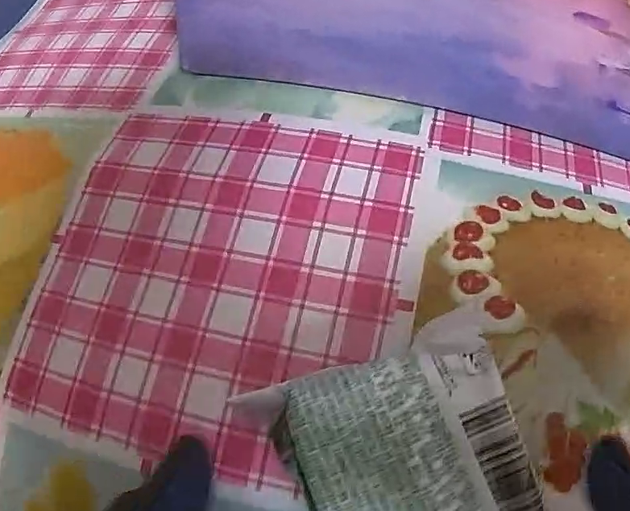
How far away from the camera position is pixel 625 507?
0.076 m

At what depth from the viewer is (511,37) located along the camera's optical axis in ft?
0.482

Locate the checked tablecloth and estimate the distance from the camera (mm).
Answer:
[205,253], 157 mm

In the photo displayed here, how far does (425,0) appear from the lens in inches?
5.82

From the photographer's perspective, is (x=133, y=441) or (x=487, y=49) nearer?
(x=133, y=441)

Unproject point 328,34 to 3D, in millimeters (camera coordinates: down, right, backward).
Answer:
(-81, 2, -168)

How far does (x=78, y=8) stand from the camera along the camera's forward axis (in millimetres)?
240

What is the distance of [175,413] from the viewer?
13.4 centimetres

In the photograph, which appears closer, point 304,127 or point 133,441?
point 133,441

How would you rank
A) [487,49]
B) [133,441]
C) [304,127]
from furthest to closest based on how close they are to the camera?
[304,127] > [487,49] > [133,441]

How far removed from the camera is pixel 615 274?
142 mm

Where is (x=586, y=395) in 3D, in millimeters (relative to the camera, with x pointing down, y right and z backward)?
(41, 79, -125)

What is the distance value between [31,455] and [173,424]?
0.175 ft

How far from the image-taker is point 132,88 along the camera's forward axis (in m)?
0.199

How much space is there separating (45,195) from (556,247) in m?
0.190

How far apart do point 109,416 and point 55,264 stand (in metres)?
0.060

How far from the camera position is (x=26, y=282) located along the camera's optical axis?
0.159 meters

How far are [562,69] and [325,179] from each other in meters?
0.092
